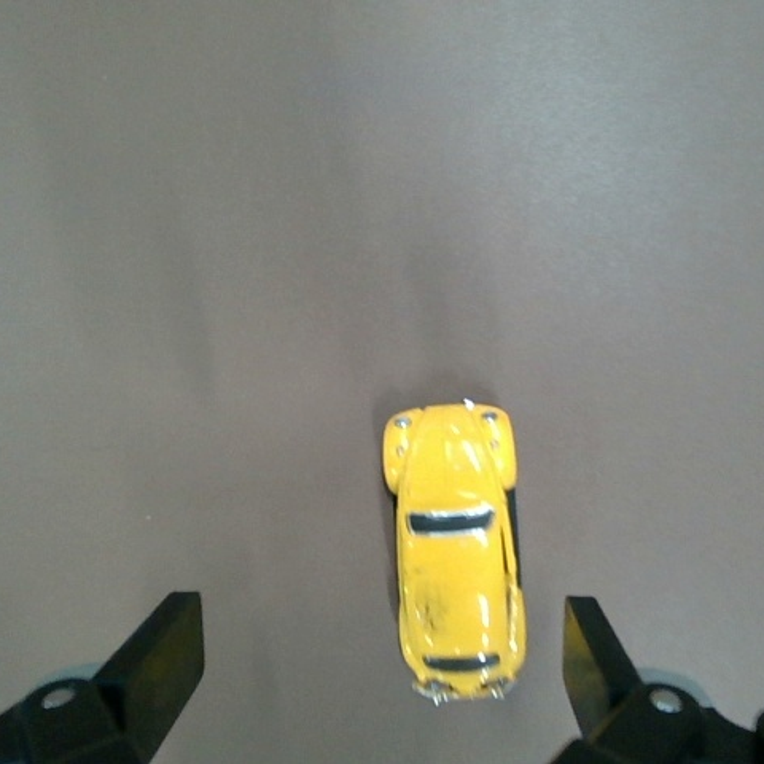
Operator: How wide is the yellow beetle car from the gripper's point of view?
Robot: 1.6 inches
